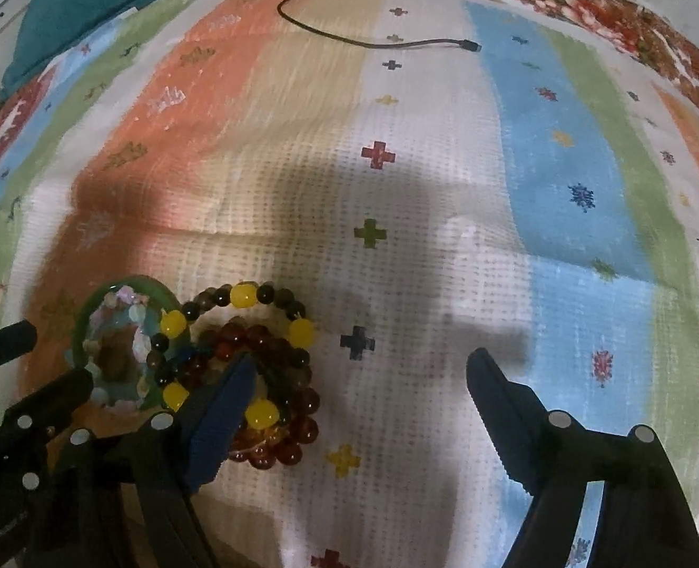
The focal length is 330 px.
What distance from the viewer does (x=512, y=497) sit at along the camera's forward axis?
4.74 inches

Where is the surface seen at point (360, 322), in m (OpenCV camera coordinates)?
(0.005, 0.018, 0.152)

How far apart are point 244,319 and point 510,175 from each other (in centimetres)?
17.9

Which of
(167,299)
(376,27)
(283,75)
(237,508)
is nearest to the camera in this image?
(237,508)

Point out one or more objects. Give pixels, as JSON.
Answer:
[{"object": "bangle", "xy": [84, 319]}]

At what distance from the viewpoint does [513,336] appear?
0.142 metres

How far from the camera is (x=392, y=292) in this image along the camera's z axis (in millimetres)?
156

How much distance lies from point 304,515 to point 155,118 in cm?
29.0

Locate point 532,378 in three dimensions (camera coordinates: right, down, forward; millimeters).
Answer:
(89, 47, 137)

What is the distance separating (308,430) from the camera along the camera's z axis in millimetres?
133

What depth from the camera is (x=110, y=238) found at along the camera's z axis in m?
0.169

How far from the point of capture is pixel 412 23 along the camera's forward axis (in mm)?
249

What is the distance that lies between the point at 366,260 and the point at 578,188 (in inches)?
6.32

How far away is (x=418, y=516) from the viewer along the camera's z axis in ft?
0.392

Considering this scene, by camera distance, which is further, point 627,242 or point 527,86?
point 527,86

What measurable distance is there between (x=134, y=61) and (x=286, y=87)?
227 millimetres

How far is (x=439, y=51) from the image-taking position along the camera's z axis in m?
0.230

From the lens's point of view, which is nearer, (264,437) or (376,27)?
(264,437)
